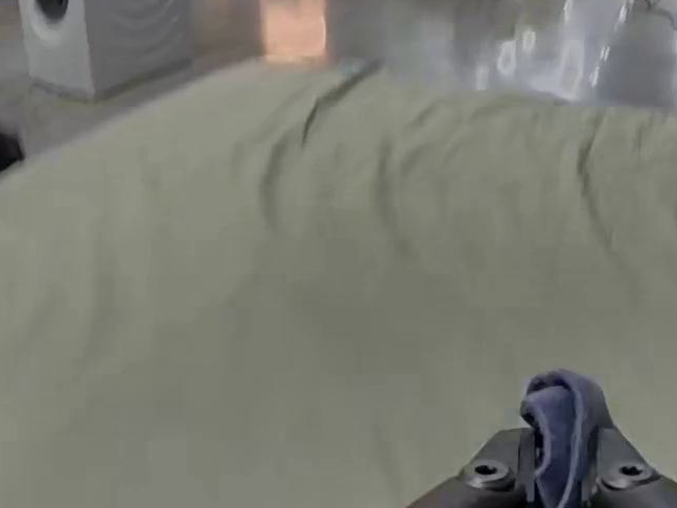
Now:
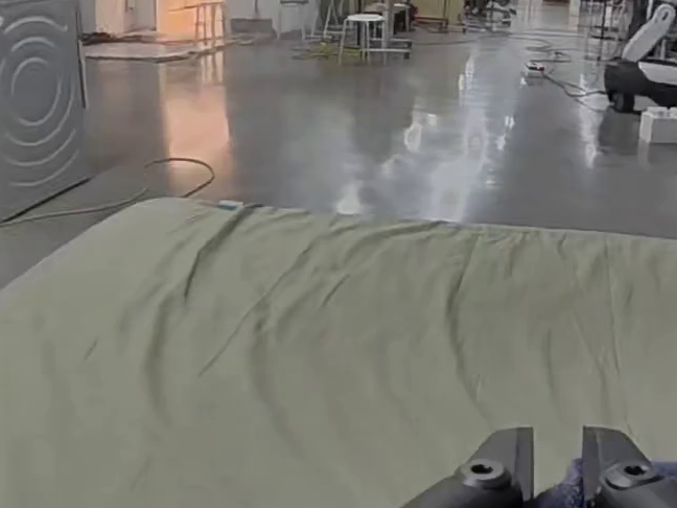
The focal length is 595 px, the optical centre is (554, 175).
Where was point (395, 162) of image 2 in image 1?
[493, 71]
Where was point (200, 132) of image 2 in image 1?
[297, 36]
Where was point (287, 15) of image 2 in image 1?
out of view
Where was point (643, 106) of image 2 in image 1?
out of view
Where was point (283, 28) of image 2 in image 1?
out of view
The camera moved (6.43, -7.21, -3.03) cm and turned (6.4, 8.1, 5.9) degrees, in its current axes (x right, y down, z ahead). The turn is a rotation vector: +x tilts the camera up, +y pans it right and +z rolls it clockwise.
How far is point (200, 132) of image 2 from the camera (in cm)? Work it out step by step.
Match in image 1: (297, 36)
Lens distortion: too large to triangulate
Depth by eye ~ 304.8 cm
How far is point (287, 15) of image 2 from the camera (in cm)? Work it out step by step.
Match in image 1: out of view, so can't triangulate
Depth by eye ~ 618.3 cm
